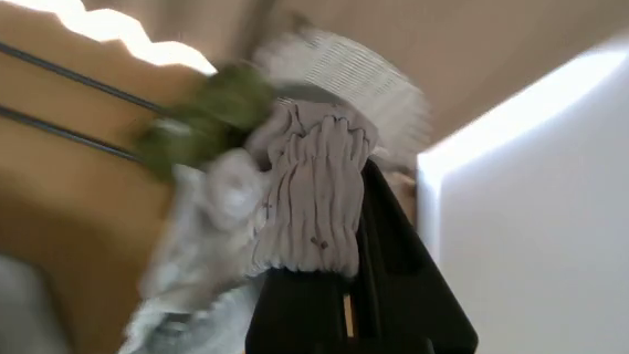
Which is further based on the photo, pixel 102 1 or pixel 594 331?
pixel 102 1

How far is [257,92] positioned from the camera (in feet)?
1.723

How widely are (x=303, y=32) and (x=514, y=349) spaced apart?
82.4 cm

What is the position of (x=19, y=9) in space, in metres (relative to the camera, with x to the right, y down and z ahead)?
(-0.774, -0.440, 0.934)

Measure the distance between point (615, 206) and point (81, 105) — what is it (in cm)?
125.1

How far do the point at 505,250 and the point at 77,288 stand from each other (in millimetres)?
1008

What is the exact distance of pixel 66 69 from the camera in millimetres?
928

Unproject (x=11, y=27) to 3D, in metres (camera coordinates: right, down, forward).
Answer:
(-0.771, -0.382, 0.907)

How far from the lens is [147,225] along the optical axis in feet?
2.840

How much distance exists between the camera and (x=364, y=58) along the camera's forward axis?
79.6cm

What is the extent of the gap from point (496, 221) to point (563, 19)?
518 millimetres

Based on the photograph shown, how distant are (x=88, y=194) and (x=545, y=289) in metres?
1.067

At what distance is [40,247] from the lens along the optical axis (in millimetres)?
754

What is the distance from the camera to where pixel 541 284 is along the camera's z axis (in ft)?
2.677

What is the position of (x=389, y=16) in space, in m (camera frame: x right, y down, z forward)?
(0.187, -0.398, 0.896)

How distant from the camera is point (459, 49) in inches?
37.82

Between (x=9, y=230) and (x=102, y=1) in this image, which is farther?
(x=102, y=1)

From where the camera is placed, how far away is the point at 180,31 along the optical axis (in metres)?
1.024

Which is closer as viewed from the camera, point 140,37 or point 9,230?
point 9,230

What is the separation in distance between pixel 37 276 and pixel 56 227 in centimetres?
10.8

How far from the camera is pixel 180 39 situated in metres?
1.047
